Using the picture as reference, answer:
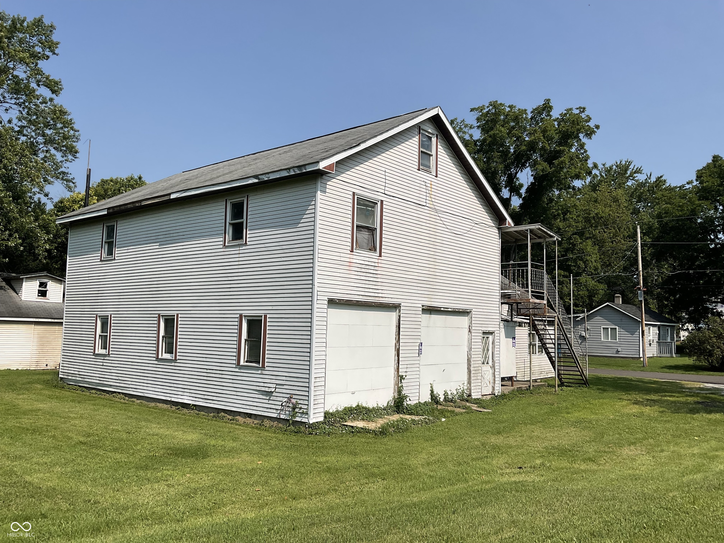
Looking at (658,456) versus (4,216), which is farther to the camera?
(4,216)

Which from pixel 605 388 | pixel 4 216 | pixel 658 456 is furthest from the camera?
pixel 4 216

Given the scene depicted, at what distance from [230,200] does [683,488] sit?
1186 cm

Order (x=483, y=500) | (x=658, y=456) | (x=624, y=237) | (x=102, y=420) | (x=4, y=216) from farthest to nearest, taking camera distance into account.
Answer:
(x=624, y=237)
(x=4, y=216)
(x=102, y=420)
(x=658, y=456)
(x=483, y=500)

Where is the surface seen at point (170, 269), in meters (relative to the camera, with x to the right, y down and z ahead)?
(-5.56, -0.05, 16.30)

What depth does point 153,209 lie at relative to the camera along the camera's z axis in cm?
1720

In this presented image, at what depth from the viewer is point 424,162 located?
665 inches

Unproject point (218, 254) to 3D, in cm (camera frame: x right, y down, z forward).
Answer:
(-385, -46, 1504)

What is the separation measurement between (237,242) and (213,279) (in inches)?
51.4

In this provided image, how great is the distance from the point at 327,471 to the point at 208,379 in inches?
263

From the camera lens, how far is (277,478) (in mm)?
8602

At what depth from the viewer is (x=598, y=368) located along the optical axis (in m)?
34.1

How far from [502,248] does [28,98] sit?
114 feet

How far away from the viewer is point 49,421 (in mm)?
12484

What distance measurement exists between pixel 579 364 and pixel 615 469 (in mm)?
13200

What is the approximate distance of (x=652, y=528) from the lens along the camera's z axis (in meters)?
6.02

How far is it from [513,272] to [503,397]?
14000mm

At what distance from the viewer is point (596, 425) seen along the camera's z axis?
45.0 ft

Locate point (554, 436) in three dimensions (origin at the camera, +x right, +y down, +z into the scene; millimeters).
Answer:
(4246, 3638, 12352)

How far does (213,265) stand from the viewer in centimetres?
1512

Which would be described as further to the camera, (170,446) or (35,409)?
(35,409)

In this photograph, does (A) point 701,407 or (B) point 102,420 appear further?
(A) point 701,407

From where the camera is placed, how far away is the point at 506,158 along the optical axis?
136 ft
